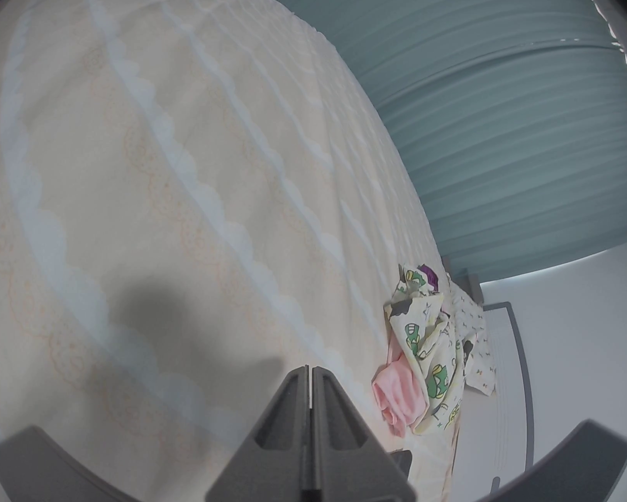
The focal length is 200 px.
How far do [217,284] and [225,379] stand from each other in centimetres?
4.9

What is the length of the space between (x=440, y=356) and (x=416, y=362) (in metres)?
0.045

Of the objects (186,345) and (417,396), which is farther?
(417,396)

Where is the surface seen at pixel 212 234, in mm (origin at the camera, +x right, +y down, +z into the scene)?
(-54, -10, 100)

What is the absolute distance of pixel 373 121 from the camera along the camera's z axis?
2.129ft

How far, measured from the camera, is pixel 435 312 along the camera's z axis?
0.854 ft

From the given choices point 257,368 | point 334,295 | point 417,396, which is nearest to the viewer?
point 257,368

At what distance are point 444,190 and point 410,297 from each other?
1.373 metres

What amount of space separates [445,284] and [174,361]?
4.205ft

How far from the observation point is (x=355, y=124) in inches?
15.69

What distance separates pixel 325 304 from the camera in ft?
0.512

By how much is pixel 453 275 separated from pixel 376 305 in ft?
6.091

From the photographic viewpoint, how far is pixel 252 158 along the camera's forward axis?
13.6 cm

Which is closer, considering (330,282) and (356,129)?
(330,282)

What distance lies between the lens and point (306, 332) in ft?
0.435

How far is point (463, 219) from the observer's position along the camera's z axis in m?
1.306

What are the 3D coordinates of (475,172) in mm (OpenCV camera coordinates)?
(1095, -551, 1100)

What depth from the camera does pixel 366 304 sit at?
0.691 feet

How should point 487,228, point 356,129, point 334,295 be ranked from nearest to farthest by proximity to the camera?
point 334,295 < point 356,129 < point 487,228

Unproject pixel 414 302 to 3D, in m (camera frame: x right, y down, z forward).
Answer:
(0.134, 0.066, 0.243)

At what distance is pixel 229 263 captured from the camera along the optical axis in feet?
0.339

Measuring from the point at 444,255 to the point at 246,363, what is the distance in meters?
1.872

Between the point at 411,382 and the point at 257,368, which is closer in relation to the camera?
the point at 257,368
